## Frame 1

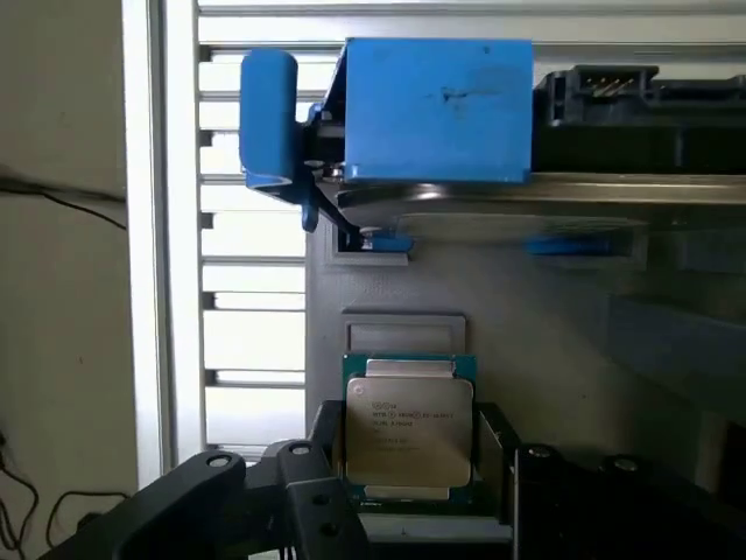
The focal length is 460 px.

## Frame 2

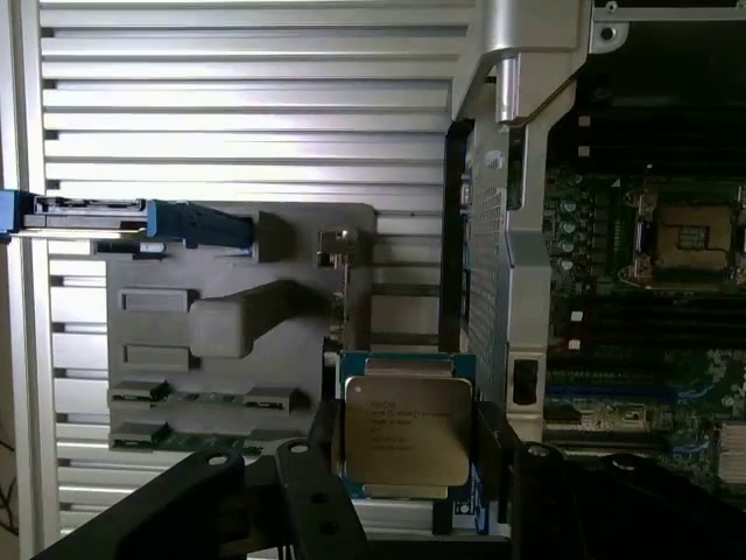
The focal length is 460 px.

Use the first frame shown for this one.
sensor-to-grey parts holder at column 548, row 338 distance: 9 inches
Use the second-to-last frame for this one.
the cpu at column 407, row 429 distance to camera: 6 inches
